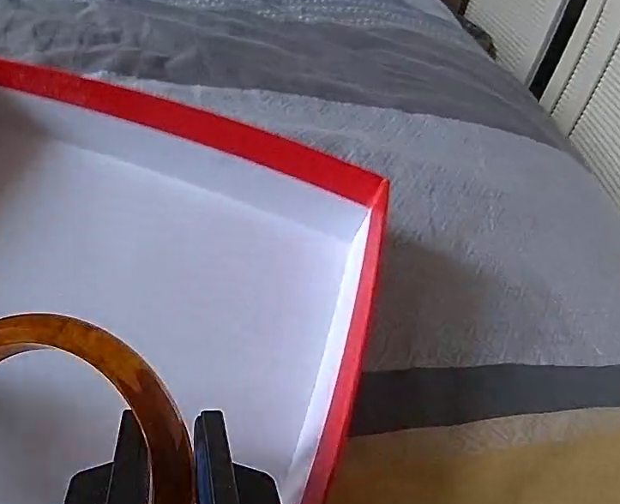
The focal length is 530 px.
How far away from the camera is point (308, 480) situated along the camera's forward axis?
13.2 cm

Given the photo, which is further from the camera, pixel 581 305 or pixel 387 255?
pixel 581 305

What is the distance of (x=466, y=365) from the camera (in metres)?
0.205

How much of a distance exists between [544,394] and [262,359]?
0.125m

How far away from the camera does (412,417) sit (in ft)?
0.592

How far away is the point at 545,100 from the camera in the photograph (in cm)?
125.6

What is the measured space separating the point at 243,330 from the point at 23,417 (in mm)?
81

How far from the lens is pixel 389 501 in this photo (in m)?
0.157

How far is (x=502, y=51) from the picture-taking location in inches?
54.13

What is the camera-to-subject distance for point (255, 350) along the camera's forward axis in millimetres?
182

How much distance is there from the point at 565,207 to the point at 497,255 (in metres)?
0.105

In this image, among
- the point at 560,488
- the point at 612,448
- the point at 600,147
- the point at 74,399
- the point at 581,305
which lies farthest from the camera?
the point at 600,147

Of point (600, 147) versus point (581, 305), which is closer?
point (581, 305)

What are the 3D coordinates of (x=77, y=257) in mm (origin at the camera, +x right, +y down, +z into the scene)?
(-86, 1, 184)

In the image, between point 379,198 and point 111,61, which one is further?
point 111,61

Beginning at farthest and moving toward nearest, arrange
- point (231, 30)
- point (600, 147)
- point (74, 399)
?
point (600, 147)
point (231, 30)
point (74, 399)

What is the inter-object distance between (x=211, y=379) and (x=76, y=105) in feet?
0.429

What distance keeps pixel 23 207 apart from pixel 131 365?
4.73 inches

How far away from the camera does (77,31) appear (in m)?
0.303

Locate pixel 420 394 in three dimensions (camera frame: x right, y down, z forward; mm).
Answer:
(43, 51, 188)

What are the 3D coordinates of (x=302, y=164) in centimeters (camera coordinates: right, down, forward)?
(-0.2, -3.4, 20.7)

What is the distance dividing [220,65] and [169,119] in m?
0.119

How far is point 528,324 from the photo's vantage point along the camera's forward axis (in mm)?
235
